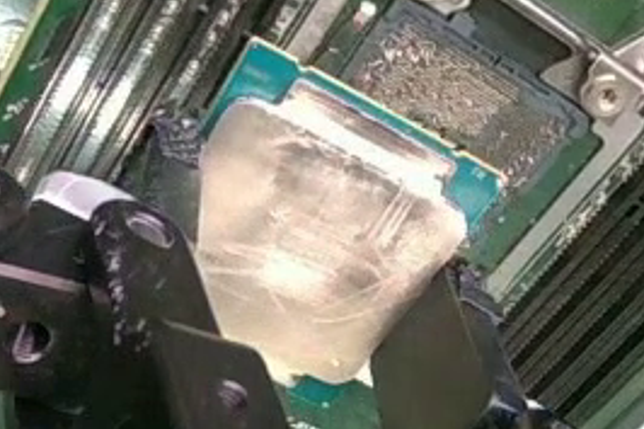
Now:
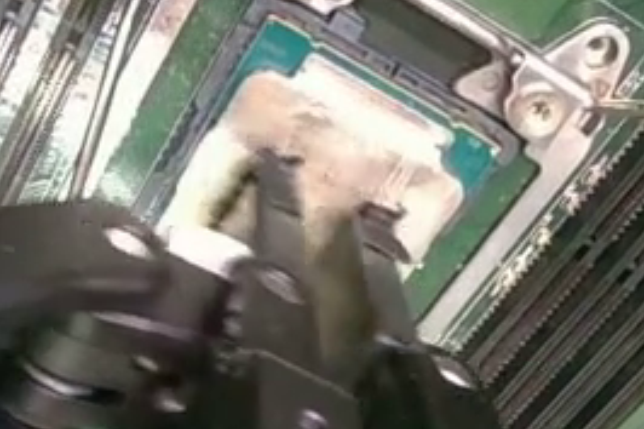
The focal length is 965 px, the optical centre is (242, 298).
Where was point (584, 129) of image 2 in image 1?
[641, 112]
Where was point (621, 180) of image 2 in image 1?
out of view
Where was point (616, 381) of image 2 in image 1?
out of view
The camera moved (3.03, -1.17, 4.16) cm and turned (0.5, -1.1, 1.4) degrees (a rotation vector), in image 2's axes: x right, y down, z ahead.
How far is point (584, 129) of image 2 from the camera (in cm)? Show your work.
In image 1: (641, 112)
Lens distortion: small
Corrected for the turn = (641, 112) rotated by (-0.5, 1.1, -1.4) degrees = (658, 109)
Disparity in x = 658 - 584 = 74 px
Pixels from centre = 658 - 242 = 416 px
Depth = (focal length * move right - pixels from centre * move ahead) / disparity = (965 * 3.03 - 416 * 4.16) / 74 = (2923.95 - 1730.56) / 74 = 1193.39 / 74 = 16.1 cm
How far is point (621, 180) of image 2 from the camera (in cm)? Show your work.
In image 1: out of view, so can't triangulate
Estimated depth: about 16.7 cm
